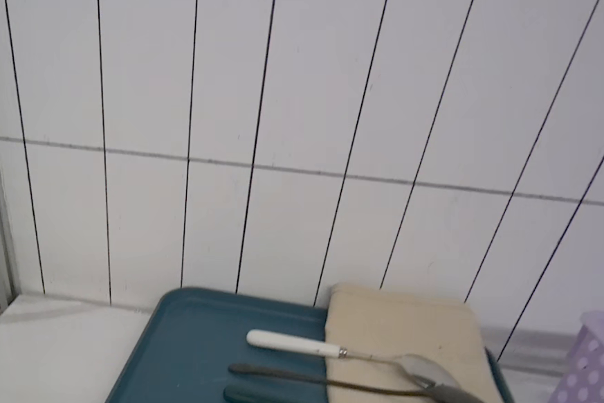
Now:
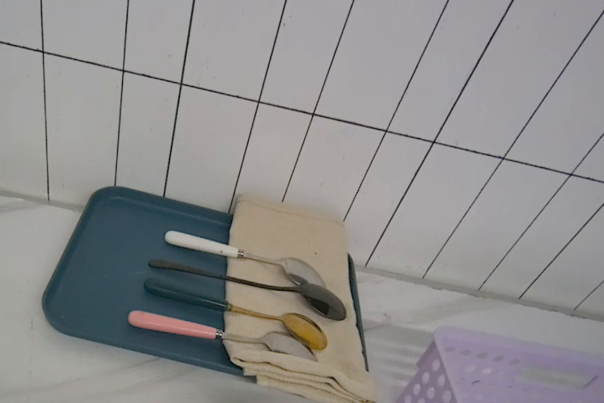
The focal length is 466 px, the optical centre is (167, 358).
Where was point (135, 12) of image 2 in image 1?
[199, 98]
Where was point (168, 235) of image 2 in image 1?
[250, 335]
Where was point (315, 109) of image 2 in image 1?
[416, 177]
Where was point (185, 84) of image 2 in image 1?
[257, 165]
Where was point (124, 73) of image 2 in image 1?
[189, 162]
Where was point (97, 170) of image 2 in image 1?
[163, 268]
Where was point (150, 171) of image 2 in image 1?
[221, 265]
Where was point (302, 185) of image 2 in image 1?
[404, 268]
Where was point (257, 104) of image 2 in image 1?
[343, 179]
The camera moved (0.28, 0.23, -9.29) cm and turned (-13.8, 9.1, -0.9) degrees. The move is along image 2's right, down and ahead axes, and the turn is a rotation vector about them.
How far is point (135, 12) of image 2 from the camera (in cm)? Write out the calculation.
Same point in image 1: (199, 98)
Lens distortion: small, but non-square pixels can throw off triangulation
Estimated depth ≈ 42.8 cm
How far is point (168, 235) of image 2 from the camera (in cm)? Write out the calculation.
Same point in image 1: (250, 335)
Lens distortion: small, but non-square pixels can throw off triangulation
Estimated depth ≈ 50.6 cm
